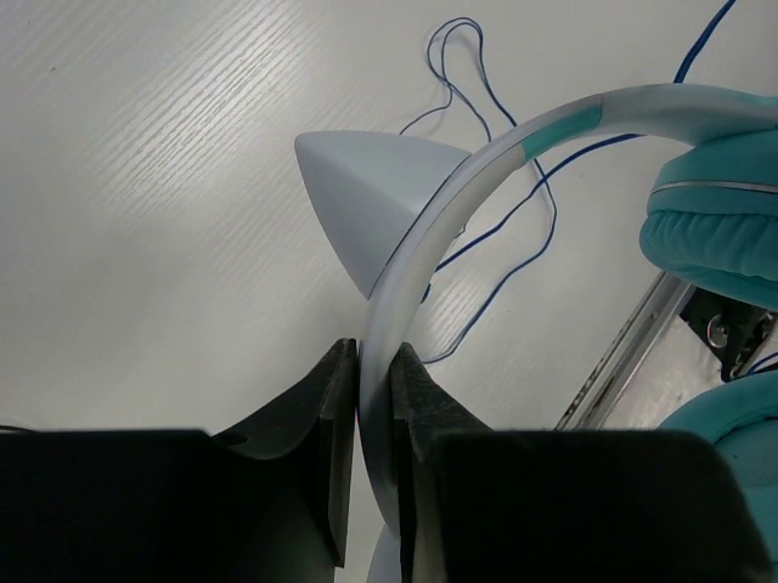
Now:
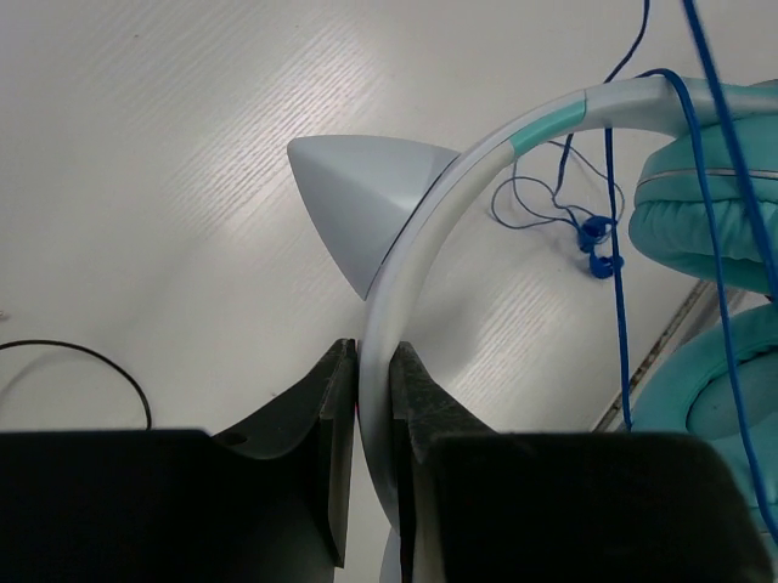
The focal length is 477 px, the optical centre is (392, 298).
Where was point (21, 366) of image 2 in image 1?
out of view
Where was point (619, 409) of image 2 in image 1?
hidden
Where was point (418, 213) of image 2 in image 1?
moved
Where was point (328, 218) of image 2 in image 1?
moved
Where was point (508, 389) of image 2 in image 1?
hidden
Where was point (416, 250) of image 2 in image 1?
moved
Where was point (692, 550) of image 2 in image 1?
on the gripper
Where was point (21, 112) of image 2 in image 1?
out of view
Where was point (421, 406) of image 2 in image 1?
on the gripper
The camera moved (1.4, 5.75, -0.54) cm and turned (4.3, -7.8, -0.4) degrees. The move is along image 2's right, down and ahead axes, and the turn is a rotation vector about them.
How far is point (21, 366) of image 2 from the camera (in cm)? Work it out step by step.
Same point in image 1: out of view, so can't triangulate
Depth ≈ 27.2 cm
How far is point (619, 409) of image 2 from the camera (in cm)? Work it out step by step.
Same point in image 1: hidden, so can't triangulate
Depth ≈ 34.9 cm
